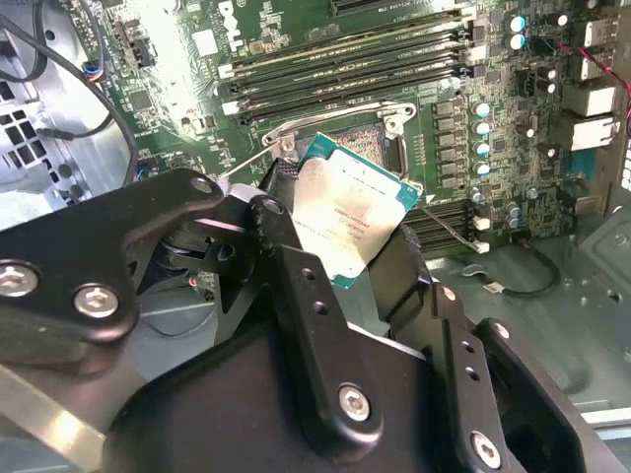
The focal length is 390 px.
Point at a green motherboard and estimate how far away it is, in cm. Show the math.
Position in the image: (439, 89)
Edge pixels: (129, 123), (553, 123)
Span in the image = 553 - 129 = 424 px
Real span ≈ 28.2 cm
Distance = focal length · real span / span in the image = 390 · 28.2 / 424 = 25.9 cm
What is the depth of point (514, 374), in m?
0.103
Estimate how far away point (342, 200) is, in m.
0.144
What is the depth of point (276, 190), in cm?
14.3
